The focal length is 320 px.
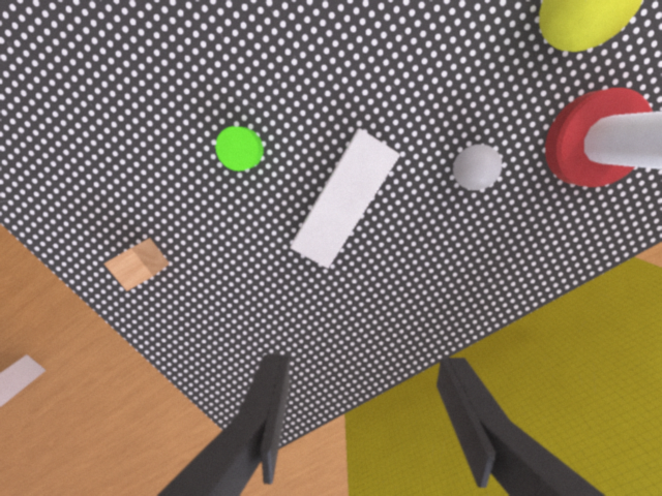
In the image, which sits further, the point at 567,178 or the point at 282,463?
the point at 282,463

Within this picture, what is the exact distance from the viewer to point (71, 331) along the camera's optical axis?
1245mm

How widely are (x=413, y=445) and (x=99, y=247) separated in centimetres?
64.1

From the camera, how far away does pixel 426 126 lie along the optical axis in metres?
0.315

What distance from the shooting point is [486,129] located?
0.316 m

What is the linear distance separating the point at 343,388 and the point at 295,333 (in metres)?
0.104

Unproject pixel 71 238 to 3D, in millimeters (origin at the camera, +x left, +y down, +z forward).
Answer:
(288, -11, 353)

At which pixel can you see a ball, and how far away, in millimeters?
(477, 166), 288 millimeters

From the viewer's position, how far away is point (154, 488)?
152.8 cm

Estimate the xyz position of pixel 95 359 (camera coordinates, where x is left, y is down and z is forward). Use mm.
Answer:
(954, 451, 1288)

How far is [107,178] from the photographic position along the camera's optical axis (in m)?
0.332

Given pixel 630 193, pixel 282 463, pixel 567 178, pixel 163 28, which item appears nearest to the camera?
pixel 163 28

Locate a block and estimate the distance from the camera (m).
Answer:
(344, 197), 0.315 m

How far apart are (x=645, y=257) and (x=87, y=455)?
245.1 cm

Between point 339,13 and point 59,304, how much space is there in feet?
4.767

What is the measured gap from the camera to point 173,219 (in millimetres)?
346

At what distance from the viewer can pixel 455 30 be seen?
0.289 meters

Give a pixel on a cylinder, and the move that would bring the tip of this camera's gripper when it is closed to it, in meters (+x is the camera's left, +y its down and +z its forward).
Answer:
[239,148], offset (0.096, -0.130, 0.207)

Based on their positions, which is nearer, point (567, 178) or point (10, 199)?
point (567, 178)

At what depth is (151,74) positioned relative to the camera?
0.301 m
